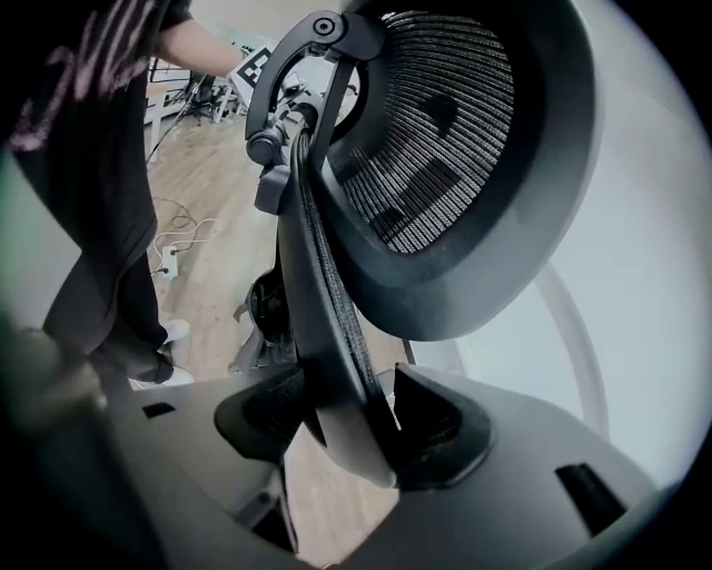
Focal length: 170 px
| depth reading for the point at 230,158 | 1.52 metres. |
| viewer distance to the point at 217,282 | 0.89 metres. |
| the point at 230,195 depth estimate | 1.29 metres. |
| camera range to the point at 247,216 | 1.31 metres. |
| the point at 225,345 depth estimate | 0.76 metres. |
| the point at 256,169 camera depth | 1.73 metres. |
